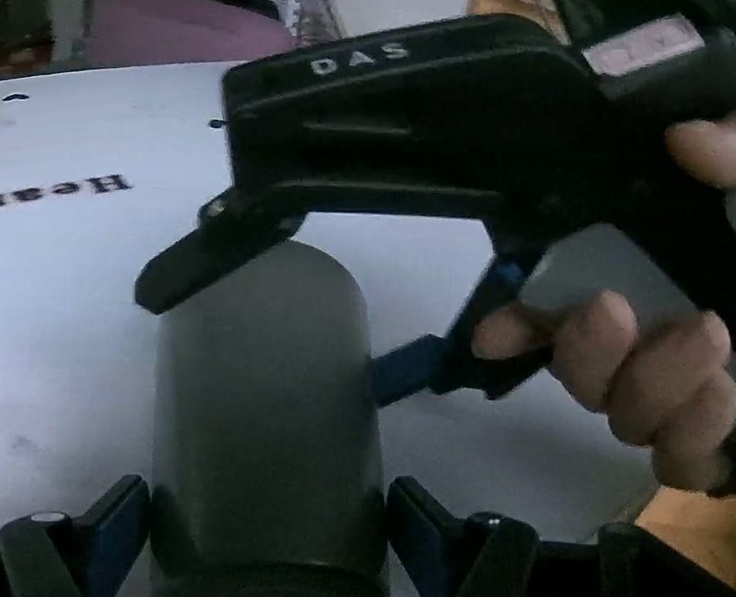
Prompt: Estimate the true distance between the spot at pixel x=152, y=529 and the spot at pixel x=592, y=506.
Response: 17.0 cm

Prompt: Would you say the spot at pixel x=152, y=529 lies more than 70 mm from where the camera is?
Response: yes

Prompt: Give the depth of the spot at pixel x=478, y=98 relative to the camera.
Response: 12.5 cm

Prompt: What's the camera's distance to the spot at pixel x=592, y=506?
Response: 22.2 cm

